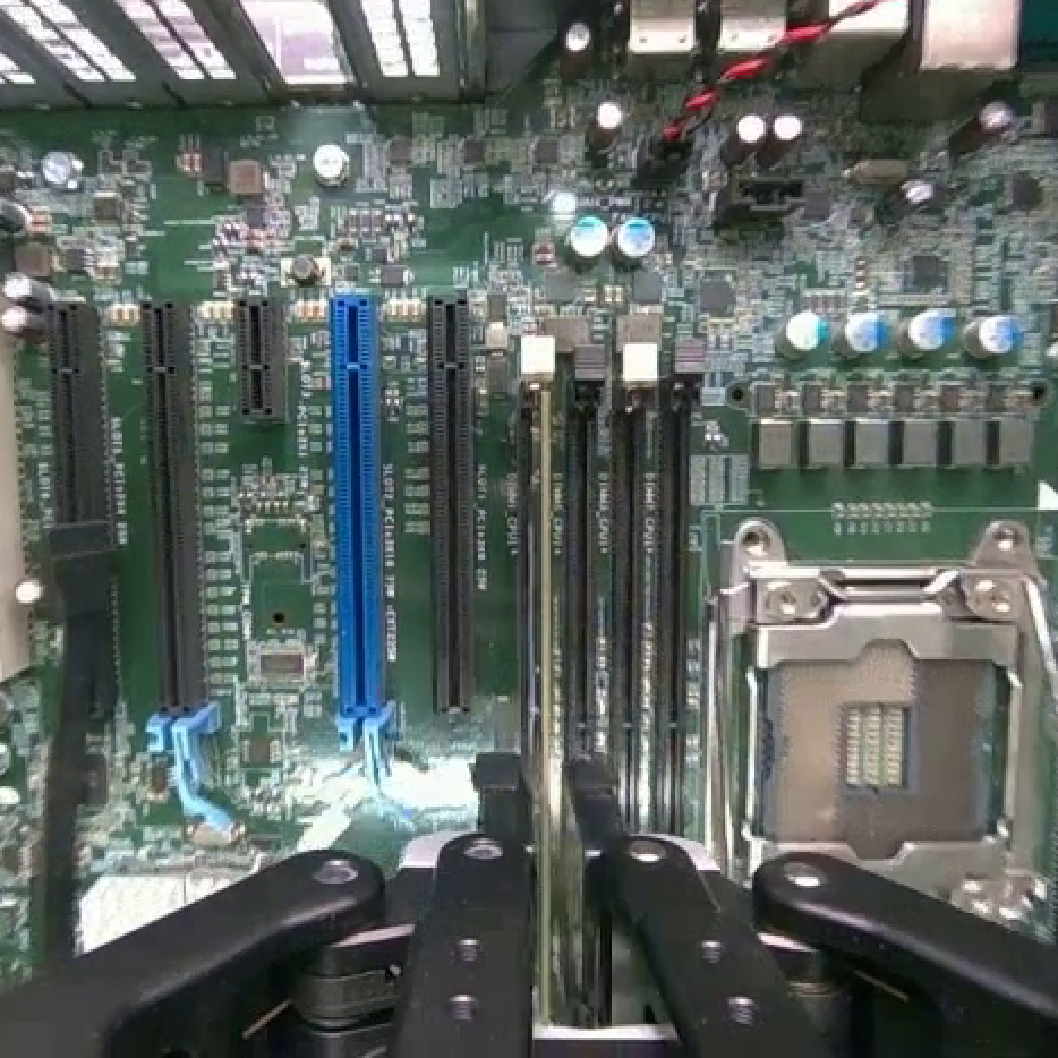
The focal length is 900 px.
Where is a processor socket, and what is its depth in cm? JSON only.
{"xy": [875, 739], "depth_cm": 20.1}
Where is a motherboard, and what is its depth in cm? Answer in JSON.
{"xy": [356, 447], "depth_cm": 19.2}
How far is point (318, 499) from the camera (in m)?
0.20
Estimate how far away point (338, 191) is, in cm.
19.3
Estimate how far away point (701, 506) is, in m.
0.20
